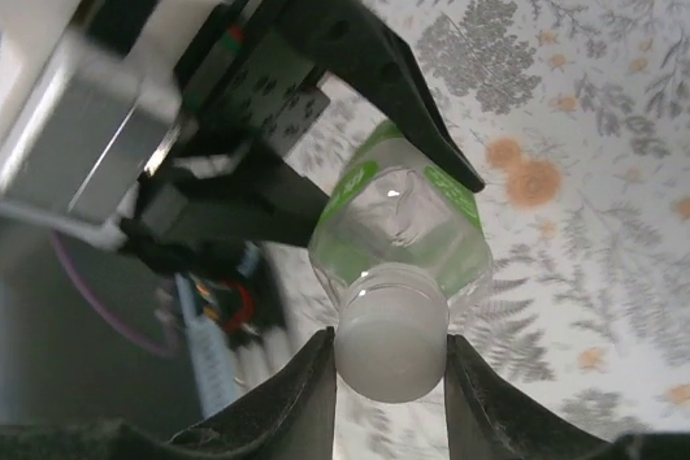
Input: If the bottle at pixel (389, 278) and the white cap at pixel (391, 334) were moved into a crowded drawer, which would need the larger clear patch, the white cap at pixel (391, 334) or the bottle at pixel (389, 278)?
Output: The bottle.
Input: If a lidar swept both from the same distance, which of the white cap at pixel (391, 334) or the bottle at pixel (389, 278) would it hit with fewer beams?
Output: The white cap.
